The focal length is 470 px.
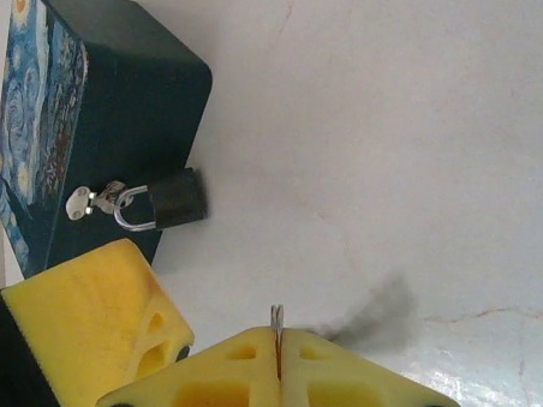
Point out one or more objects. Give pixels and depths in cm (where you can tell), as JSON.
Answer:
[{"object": "padlock", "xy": [161, 199], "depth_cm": 27.0}, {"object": "blue painted tin", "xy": [89, 125], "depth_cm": 23.6}, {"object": "key", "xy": [278, 317]}]

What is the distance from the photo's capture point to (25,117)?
290mm

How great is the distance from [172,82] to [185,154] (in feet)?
0.172

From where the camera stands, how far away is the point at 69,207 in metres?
0.258

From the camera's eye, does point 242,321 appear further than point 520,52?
Yes

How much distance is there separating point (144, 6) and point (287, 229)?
198mm

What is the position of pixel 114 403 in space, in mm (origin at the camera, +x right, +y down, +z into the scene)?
(-21, 27, 66)

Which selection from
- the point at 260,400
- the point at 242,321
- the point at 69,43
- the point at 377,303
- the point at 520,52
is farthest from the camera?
the point at 242,321

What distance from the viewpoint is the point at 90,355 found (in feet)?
0.392

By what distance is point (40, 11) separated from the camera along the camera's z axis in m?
0.259

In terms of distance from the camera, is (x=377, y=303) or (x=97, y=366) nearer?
(x=97, y=366)

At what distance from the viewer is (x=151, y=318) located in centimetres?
11.5

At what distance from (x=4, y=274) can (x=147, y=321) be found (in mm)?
698

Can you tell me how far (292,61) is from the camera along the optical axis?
0.221m

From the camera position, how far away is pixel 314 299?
22.4 cm

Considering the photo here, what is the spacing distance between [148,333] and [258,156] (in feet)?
0.474

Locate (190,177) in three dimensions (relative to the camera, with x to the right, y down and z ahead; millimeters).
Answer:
(-47, -16, 277)

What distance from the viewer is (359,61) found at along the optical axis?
0.193m
